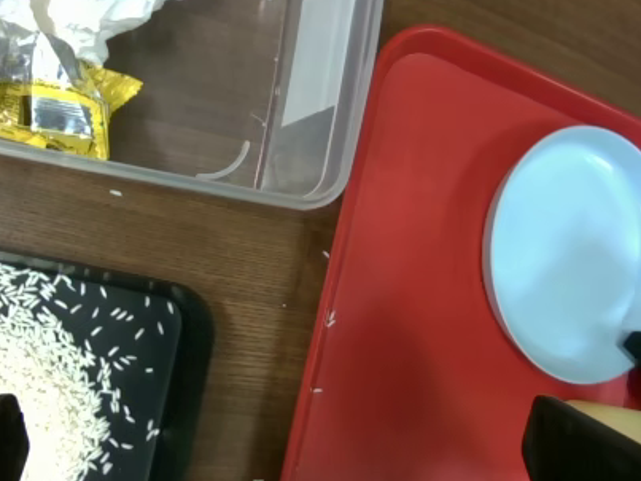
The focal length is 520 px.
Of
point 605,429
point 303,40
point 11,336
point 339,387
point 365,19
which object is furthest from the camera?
point 339,387

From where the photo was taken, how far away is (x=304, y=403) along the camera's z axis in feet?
1.032

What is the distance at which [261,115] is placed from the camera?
0.309 meters

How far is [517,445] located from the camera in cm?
38.3

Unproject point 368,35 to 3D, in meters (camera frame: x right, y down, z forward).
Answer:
(0.021, -0.090, 0.229)

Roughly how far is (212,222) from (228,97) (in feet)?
0.243

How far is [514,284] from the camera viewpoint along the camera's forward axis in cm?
38.1

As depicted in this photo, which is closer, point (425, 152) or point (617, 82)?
point (425, 152)

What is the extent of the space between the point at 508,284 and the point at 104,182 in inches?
10.98

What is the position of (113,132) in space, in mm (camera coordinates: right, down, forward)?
(-114, -59, 275)

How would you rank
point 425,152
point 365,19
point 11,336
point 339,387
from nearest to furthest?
point 365,19
point 11,336
point 339,387
point 425,152

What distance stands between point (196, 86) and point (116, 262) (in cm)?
11.0

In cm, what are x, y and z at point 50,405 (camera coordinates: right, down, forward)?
(-14.1, 8.6, 25.7)

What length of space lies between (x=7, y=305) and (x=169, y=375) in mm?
92

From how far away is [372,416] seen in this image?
0.336 metres

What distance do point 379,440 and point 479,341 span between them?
9.9cm

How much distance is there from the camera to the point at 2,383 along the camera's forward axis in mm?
248

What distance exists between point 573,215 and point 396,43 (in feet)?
0.626

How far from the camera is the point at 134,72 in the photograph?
280mm

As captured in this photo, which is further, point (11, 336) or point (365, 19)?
point (11, 336)

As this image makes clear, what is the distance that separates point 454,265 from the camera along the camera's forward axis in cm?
36.2

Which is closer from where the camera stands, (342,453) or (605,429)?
(605,429)

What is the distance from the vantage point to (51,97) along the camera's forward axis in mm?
227
